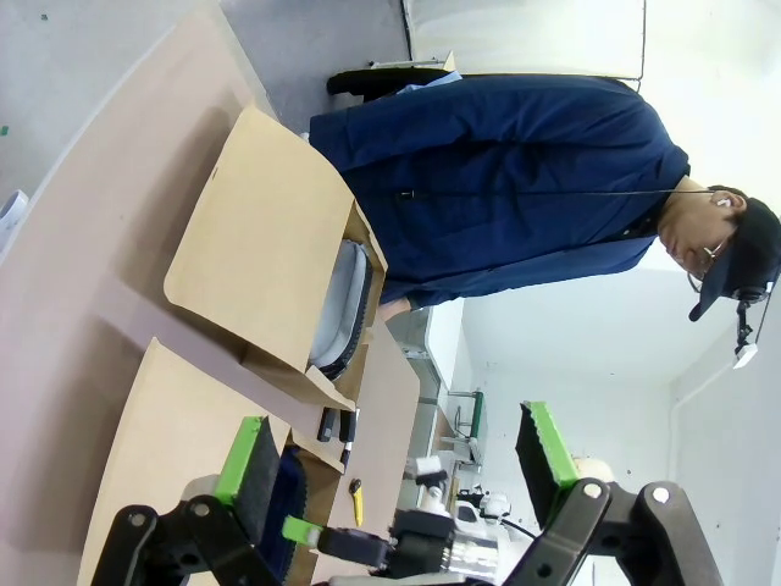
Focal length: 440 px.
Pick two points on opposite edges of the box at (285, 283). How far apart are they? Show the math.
True span ≈ 25.1 cm
Endpoints: (246, 364), (338, 175)
Apparent span = √((338 − 246)² + (364 − 175)²) = 210 px
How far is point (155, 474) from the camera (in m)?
0.289
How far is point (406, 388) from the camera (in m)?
1.175
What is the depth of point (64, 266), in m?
0.270
